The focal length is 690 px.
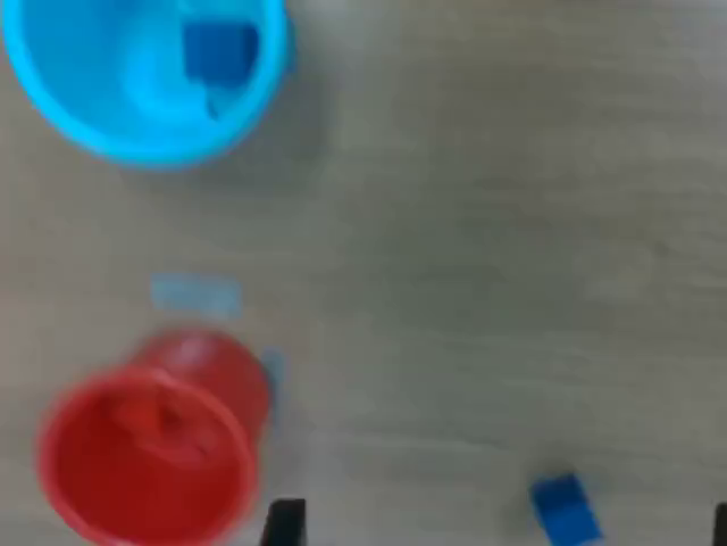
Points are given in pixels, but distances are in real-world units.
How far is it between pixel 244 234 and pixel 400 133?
9.0cm

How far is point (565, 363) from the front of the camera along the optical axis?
13.83 inches

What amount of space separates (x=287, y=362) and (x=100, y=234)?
4.40 inches

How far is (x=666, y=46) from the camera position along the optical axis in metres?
0.305

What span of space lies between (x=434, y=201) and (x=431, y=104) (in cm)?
4.5

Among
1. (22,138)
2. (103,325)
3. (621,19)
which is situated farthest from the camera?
(103,325)

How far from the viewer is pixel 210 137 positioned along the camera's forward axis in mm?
251

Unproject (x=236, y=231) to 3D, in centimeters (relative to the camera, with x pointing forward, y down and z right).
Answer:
(33.9, -2.1, -6.1)

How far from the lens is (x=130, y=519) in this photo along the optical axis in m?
0.323

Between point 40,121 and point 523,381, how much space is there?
0.266 metres

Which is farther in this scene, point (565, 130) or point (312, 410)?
point (312, 410)

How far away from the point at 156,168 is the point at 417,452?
0.645ft

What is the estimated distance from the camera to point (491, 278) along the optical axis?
1.115ft

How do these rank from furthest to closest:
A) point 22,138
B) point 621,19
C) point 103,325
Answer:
point 103,325
point 22,138
point 621,19

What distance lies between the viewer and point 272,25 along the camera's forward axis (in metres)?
0.239

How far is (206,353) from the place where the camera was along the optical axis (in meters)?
0.326

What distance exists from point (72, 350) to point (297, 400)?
0.390ft

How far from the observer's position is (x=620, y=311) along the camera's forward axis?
34.2 centimetres

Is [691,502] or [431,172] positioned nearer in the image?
[431,172]

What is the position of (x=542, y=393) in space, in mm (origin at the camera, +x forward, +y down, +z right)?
(357, 60, 92)

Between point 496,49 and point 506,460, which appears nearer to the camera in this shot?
point 496,49

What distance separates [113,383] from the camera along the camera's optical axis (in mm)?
282

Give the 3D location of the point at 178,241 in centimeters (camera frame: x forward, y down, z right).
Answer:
(34.2, -1.6, -9.0)
